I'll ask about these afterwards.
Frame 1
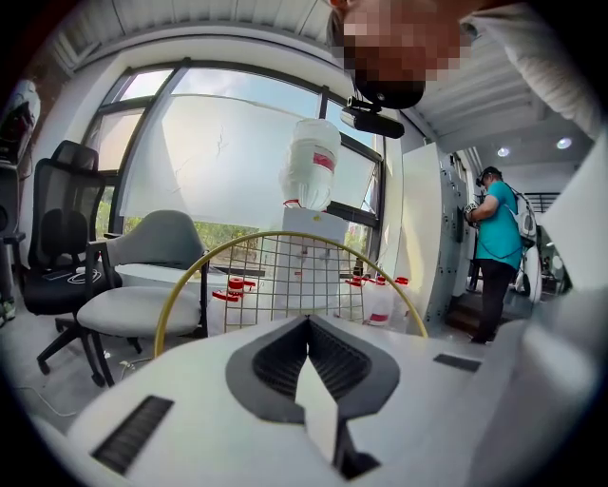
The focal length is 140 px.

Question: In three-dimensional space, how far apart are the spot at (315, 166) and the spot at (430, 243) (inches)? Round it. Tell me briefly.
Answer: Around 45 in, point to point.

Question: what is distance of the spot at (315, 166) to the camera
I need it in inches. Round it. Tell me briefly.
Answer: That's 22 in.

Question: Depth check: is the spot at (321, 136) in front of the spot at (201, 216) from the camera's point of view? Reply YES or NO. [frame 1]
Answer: YES

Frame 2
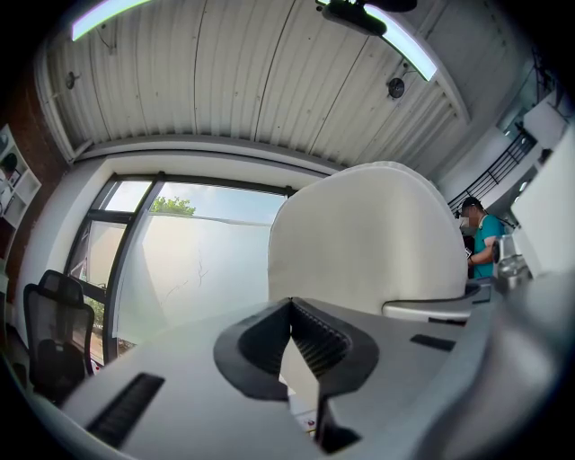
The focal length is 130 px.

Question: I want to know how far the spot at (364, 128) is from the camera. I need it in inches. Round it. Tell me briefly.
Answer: Its depth is about 49 in.

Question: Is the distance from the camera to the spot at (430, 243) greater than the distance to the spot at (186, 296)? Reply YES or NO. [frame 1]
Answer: YES

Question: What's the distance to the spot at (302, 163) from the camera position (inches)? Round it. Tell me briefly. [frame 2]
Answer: Looks like 59 in.

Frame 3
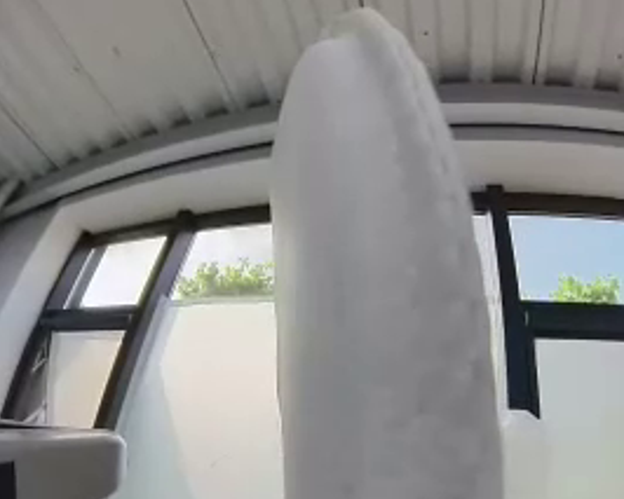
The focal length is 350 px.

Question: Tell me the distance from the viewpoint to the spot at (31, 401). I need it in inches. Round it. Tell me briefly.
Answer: It's about 62 in away.

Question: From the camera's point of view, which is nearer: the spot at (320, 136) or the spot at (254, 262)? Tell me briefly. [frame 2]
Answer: The spot at (254, 262) is closer to the camera.

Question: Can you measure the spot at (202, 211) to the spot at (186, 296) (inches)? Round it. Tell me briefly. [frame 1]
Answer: Just about 28 in.

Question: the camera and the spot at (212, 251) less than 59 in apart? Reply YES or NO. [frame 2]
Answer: YES

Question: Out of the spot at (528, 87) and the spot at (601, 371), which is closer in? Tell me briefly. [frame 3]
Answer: Going with the spot at (601, 371).

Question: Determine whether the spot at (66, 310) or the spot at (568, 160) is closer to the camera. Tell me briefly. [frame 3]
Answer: The spot at (568, 160) is the nearer one.

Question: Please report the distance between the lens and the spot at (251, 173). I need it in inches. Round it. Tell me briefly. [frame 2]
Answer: Somewhere near 57 in.

